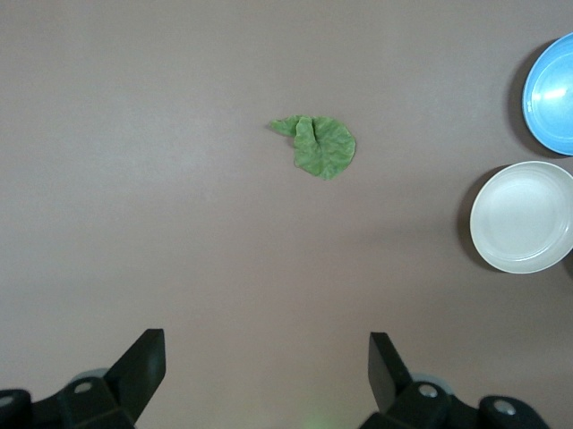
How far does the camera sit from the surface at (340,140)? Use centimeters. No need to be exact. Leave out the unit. 59
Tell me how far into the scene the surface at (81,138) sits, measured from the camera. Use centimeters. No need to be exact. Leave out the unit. 60
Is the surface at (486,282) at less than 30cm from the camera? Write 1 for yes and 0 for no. 0
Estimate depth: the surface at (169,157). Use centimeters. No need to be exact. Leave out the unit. 61
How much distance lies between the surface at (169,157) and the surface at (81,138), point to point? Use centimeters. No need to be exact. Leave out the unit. 16
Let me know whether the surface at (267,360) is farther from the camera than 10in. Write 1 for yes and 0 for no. 1
